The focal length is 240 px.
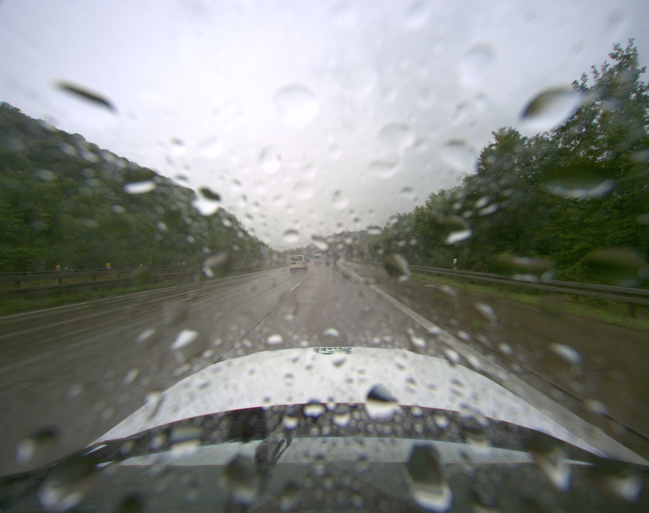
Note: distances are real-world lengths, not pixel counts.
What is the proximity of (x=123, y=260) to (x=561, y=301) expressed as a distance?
5315 centimetres

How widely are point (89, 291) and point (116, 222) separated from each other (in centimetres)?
4162

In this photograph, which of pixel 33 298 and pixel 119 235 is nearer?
pixel 33 298

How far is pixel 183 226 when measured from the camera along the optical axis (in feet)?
205

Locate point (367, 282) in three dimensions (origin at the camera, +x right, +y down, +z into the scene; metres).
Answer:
(2.35, 1.64, 14.84)

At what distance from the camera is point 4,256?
26.5 m

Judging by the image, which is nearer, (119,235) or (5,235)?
(5,235)

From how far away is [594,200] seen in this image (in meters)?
10.3

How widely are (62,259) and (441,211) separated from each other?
150 feet

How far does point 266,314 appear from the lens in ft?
22.8

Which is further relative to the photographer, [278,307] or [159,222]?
[159,222]

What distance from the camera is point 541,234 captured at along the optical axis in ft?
39.4

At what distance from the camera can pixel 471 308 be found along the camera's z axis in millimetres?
6959

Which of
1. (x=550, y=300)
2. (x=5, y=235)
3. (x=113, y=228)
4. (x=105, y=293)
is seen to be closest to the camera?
(x=550, y=300)

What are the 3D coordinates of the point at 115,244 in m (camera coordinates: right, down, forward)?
(-36.48, -1.85, 41.53)

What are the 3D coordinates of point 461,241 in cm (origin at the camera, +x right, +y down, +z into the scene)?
(1041, -109, 1909)

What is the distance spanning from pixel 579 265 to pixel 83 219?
68.4 metres

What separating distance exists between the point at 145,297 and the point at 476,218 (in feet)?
70.8

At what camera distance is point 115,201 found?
68190 millimetres

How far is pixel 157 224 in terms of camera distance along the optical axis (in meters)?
59.2

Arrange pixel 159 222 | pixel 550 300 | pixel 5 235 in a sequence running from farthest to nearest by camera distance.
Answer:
pixel 159 222 → pixel 5 235 → pixel 550 300

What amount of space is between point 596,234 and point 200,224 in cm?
7960

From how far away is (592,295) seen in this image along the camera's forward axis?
5.96m
